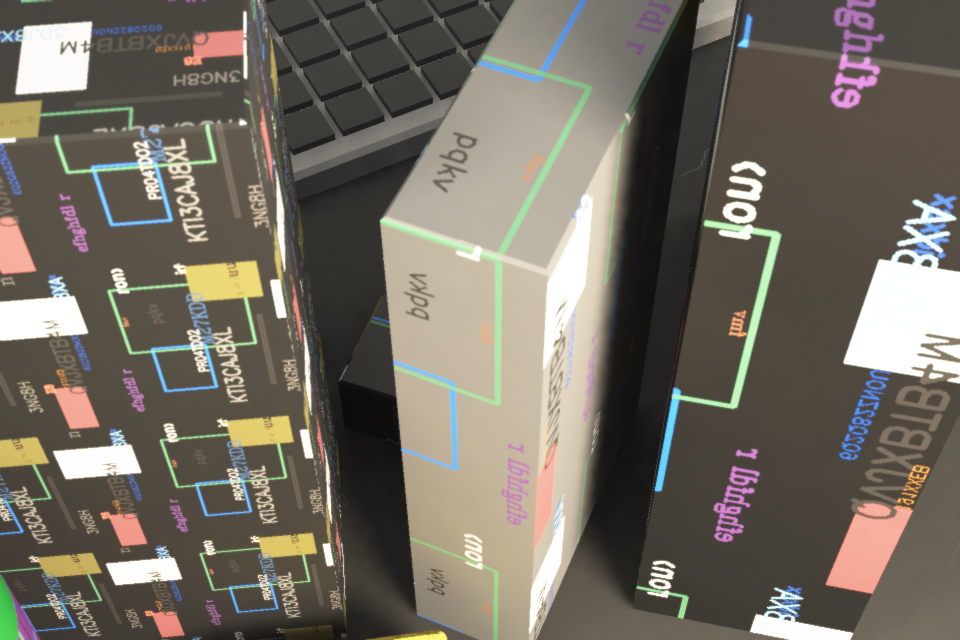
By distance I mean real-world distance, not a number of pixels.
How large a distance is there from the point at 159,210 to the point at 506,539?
0.449 feet

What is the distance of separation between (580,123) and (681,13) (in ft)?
0.131

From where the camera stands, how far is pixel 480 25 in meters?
0.536

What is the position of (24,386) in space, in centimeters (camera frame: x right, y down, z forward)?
(-9.3, 1.4, 29.7)

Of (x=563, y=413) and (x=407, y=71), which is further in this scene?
(x=407, y=71)

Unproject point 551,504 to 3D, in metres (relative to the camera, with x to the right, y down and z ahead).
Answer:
(0.018, 0.045, 0.356)

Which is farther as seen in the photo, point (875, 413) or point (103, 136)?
point (875, 413)

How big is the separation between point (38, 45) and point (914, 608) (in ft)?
0.950

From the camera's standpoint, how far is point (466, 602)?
0.394 m

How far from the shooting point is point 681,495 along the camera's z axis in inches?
14.14

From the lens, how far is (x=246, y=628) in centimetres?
39.9

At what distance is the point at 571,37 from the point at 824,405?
9.7cm

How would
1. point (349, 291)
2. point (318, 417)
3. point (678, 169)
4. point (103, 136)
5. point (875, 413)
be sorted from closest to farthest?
1. point (103, 136)
2. point (875, 413)
3. point (318, 417)
4. point (349, 291)
5. point (678, 169)

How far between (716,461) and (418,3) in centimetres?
26.3

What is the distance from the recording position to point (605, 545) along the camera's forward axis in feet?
1.405

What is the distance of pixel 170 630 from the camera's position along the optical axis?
1.298 ft

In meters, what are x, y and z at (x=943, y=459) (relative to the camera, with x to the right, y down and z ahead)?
(0.142, 0.043, 0.445)

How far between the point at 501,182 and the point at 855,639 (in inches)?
8.02

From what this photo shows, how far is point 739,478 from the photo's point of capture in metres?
0.347

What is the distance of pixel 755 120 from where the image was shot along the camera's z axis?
253mm

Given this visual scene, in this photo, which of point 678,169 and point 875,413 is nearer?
point 875,413

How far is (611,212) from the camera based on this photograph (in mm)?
305

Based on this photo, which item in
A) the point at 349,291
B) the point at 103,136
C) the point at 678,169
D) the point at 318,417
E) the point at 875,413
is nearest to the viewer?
the point at 103,136
